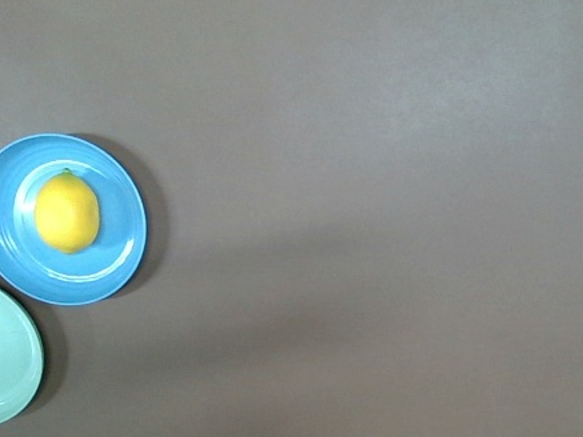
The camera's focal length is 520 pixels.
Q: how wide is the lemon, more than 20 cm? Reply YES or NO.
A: NO
